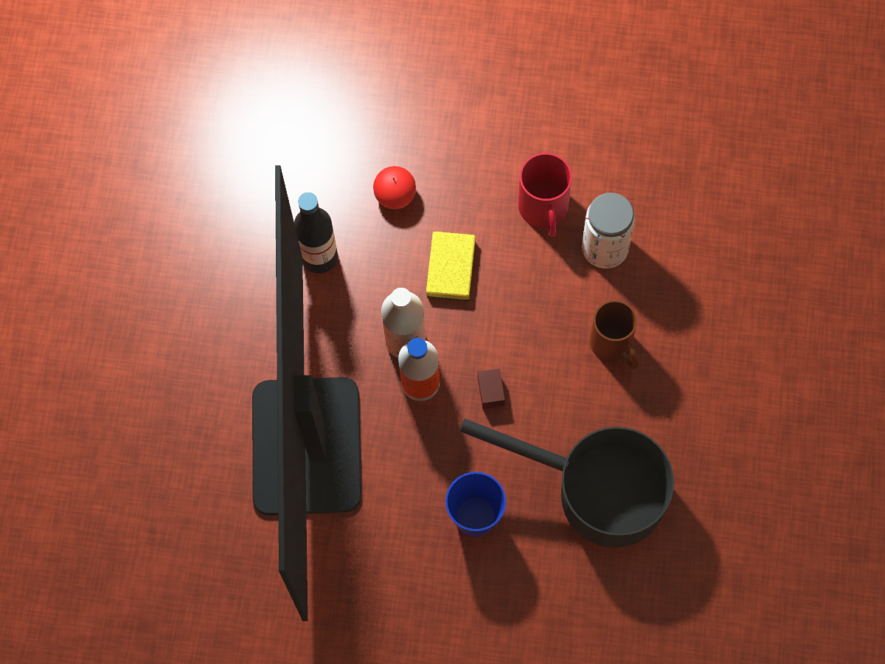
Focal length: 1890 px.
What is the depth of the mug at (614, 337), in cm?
312.9
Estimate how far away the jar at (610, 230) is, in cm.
297.6
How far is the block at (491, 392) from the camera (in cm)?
301.4
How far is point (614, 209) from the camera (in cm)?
295.0
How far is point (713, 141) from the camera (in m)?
3.15
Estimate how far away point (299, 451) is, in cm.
278.7
